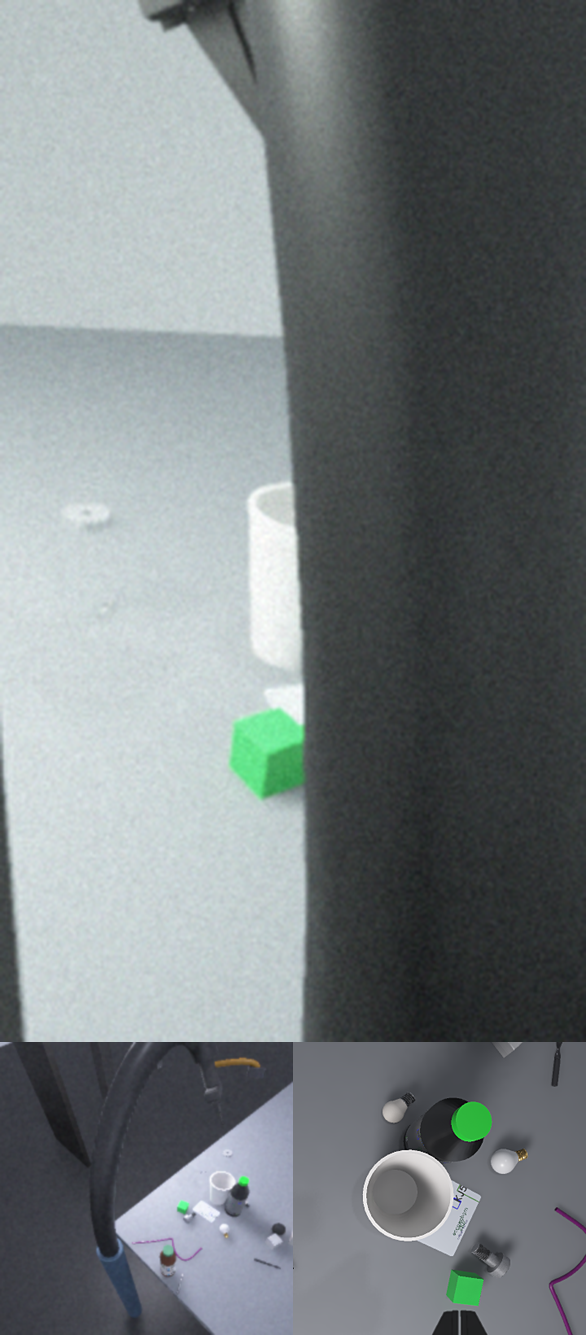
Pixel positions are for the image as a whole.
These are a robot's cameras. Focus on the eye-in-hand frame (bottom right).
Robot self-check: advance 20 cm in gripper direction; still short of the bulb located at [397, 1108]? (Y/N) Y.
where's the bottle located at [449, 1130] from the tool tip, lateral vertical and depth Move 0.7 cm left, 1.8 cm up and 19.5 cm forward.
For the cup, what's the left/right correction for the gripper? Roughly 6.1 cm left.
